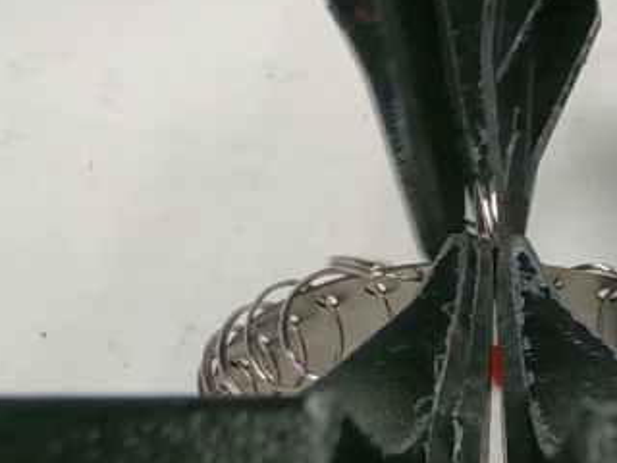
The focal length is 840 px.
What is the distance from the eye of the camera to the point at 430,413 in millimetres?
74

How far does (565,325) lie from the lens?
0.096m

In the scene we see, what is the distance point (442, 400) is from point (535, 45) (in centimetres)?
12.6

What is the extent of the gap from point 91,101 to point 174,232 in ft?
0.497

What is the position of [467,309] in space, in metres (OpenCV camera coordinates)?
(0.020, 0.010, 0.104)

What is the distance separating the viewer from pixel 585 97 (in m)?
0.539

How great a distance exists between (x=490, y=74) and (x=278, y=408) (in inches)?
5.15

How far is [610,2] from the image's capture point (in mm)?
608

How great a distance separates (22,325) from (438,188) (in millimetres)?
369

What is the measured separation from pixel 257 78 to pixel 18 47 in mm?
192

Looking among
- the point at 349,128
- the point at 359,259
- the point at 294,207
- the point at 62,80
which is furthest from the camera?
the point at 62,80

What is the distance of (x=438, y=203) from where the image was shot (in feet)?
0.550

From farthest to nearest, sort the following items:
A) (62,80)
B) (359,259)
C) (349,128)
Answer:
(62,80) > (349,128) > (359,259)

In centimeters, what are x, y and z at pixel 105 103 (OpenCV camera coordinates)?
(-13.5, -8.9, 61.0)

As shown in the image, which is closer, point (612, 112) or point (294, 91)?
point (612, 112)

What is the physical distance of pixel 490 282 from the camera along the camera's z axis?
0.378ft

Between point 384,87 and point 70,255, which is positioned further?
point 70,255

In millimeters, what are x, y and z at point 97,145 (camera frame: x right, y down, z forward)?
(-132, -57, 581)

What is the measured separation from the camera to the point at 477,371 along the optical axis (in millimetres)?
91

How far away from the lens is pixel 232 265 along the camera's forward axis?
490mm

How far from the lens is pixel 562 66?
7.22 inches

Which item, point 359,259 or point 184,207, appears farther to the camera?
point 184,207
